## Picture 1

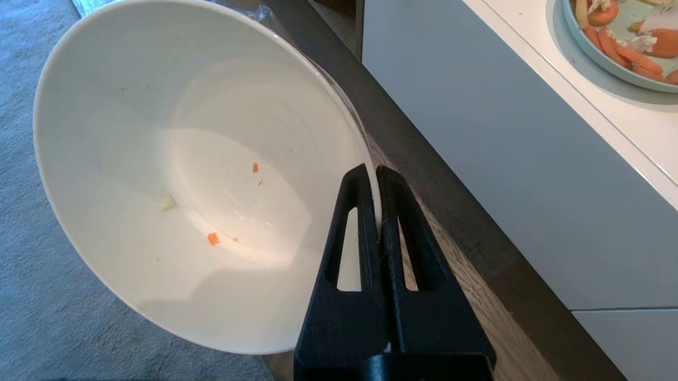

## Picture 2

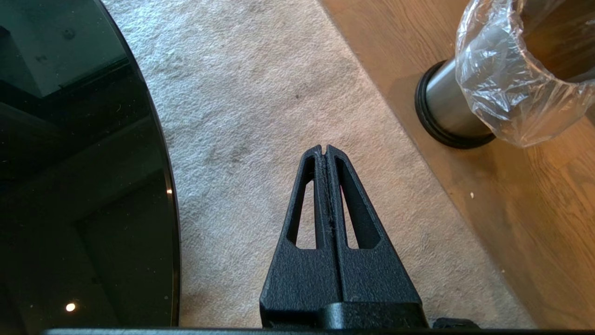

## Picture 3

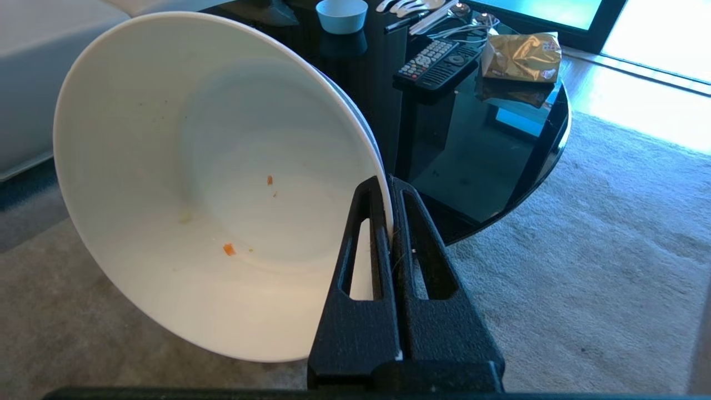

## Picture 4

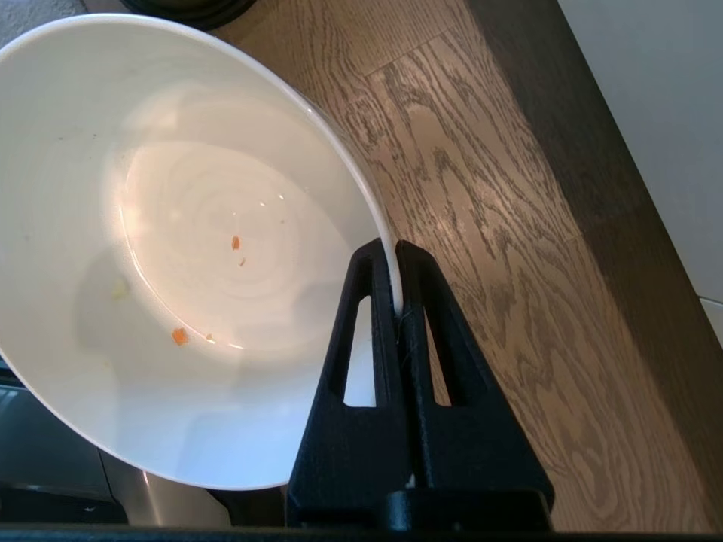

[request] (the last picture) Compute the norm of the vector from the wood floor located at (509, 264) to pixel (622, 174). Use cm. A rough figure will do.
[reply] ~18 cm.
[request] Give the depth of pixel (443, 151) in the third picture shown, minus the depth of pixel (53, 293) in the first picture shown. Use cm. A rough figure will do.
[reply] -14 cm.
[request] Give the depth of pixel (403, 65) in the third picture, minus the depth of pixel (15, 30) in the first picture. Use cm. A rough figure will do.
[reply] -21 cm.
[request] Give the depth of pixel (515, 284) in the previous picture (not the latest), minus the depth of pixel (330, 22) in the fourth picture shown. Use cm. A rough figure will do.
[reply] 29 cm.
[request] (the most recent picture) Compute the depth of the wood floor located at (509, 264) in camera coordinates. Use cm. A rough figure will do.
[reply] ~64 cm.
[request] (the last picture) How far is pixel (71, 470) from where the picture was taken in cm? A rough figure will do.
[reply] ~40 cm.
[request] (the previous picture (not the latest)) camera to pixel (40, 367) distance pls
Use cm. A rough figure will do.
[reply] ~76 cm.
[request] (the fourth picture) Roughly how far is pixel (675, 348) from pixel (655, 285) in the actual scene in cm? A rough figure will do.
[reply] ~9 cm.
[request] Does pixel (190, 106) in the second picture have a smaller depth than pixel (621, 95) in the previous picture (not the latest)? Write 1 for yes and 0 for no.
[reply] 1
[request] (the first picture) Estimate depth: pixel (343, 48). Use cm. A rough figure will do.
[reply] ~91 cm.
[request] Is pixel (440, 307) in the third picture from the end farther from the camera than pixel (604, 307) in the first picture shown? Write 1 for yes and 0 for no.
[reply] 1
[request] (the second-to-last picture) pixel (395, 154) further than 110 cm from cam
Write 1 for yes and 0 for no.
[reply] 0
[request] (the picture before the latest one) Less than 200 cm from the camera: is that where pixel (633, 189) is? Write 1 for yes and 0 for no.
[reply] 1
